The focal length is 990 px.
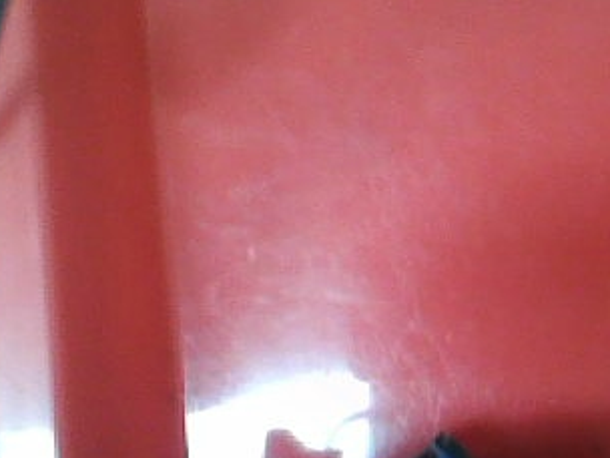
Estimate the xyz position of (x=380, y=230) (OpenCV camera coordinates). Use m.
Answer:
(0.014, 0.000, 0.183)

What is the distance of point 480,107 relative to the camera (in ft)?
0.602

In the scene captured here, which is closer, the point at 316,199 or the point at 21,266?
the point at 21,266

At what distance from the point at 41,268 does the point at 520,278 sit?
0.084 m

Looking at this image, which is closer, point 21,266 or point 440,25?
point 21,266

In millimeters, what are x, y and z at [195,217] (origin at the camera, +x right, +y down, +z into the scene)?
(-20, -2, 187)

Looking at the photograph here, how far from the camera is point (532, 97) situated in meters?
0.183

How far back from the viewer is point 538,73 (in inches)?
7.20

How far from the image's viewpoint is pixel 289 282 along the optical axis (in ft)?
0.602

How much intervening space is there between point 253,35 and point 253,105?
1.3 centimetres

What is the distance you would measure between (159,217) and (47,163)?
27mm

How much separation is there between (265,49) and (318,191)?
0.029 meters

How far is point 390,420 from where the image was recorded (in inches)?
6.99

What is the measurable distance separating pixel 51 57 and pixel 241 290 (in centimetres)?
5.2

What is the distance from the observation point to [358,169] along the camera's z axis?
0.185 metres

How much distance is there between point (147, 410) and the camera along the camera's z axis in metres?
0.176

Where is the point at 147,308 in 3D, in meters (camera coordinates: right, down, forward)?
(-0.028, 0.014, 0.180)

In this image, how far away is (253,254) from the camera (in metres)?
0.185

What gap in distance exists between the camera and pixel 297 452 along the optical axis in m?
0.179

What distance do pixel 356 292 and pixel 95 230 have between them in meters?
0.048
